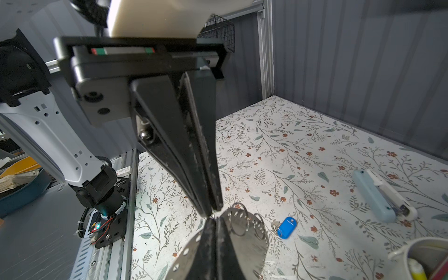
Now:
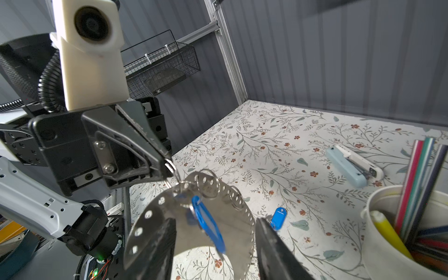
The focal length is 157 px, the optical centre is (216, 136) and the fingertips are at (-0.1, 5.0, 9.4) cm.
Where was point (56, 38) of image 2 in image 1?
out of view
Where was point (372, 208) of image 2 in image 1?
[409, 254]
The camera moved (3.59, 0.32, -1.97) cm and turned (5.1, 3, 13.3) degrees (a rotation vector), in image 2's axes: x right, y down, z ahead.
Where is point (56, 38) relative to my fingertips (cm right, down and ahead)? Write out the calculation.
Same point in image 1: out of view, so can't triangulate
Depth ~ 11.1 cm
Right of the camera ~ -11.3 cm
Down from the camera ~ -6.5 cm
Offset = (right, down, depth) - fingertips = (-11.3, -6.5, 11.1) - (-0.1, 5.0, 9.4) = (-11.2, -11.5, 1.7) cm
Between the fingers? no
